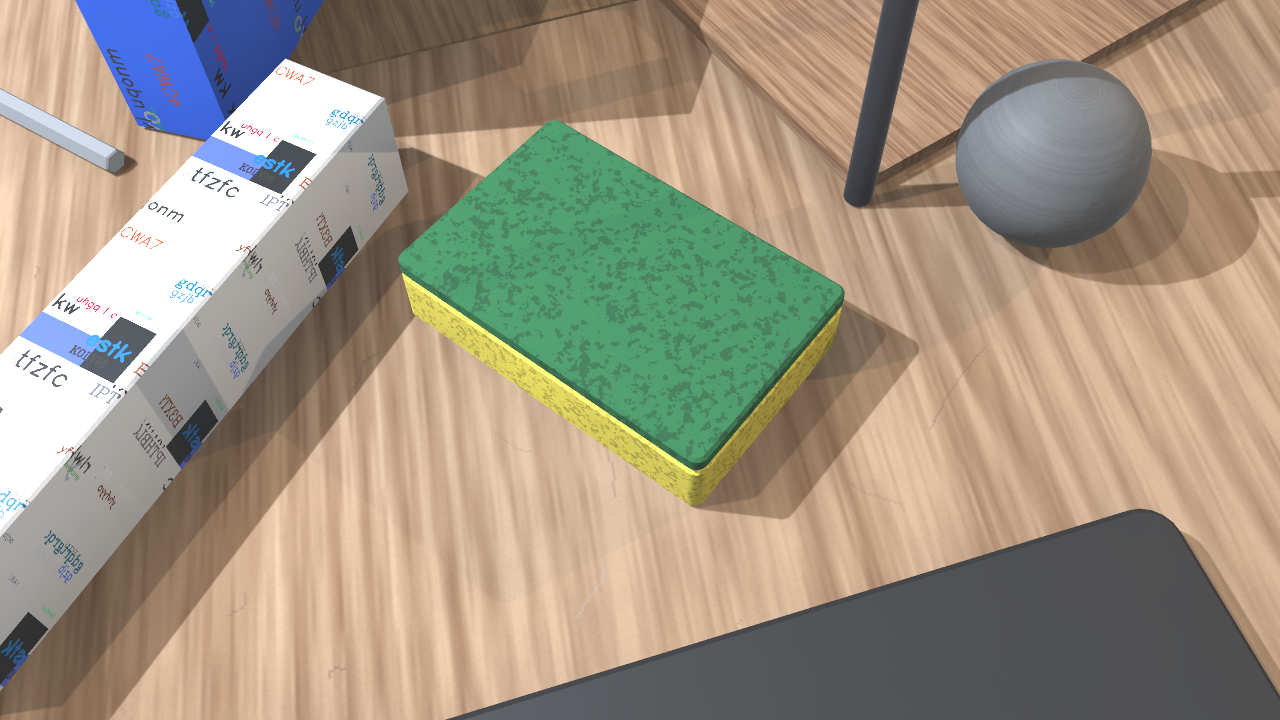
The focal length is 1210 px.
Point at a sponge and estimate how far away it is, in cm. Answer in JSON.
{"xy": [624, 306], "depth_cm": 34.1}
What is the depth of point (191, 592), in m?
0.325
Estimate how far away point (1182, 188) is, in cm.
40.0
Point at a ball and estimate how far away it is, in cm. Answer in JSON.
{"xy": [1053, 153], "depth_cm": 34.4}
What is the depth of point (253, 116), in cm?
36.0
